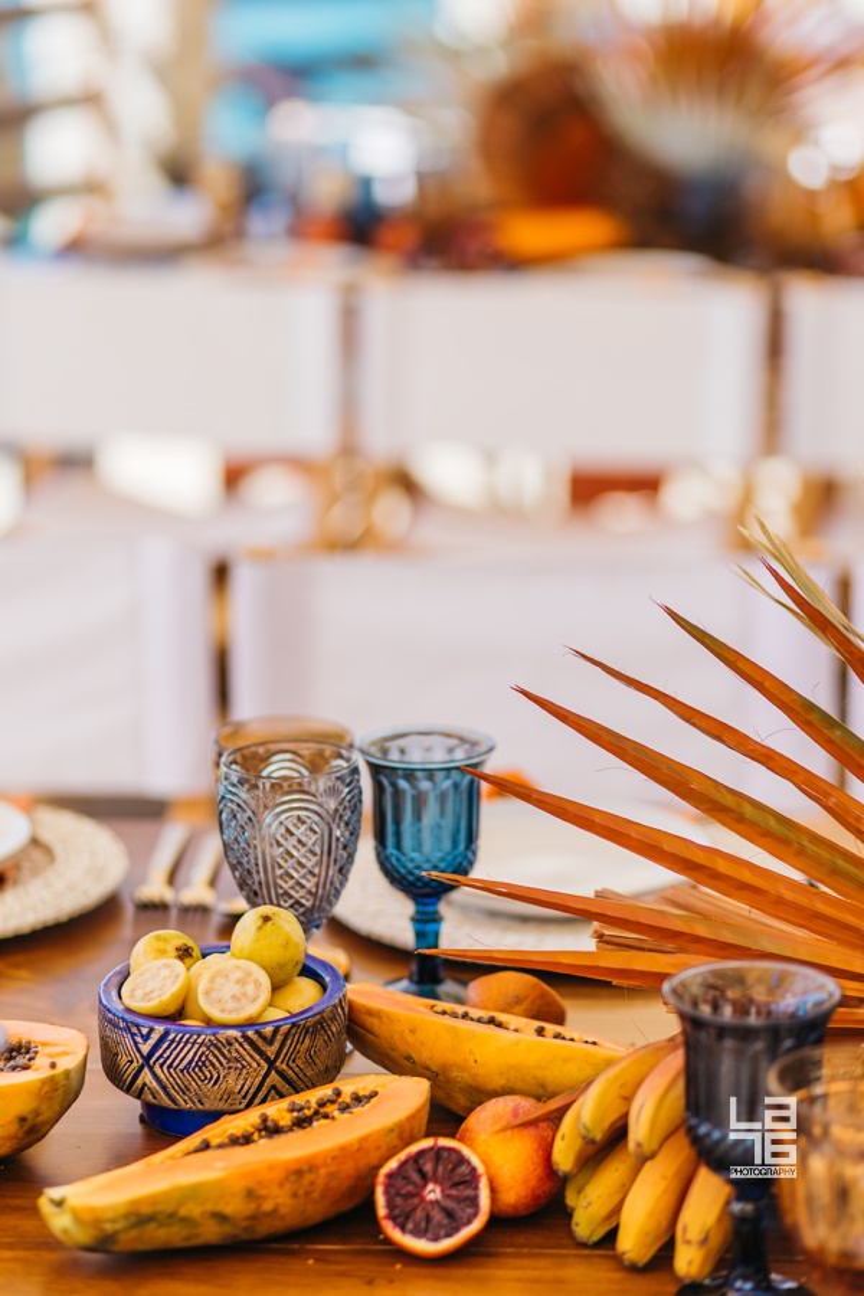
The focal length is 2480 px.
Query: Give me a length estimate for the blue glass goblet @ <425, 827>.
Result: 0.17 m.
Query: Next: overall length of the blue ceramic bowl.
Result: 0.13 m.
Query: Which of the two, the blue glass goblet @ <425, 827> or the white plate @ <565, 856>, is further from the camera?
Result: The white plate.
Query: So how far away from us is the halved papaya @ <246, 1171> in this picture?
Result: 1.24 m.
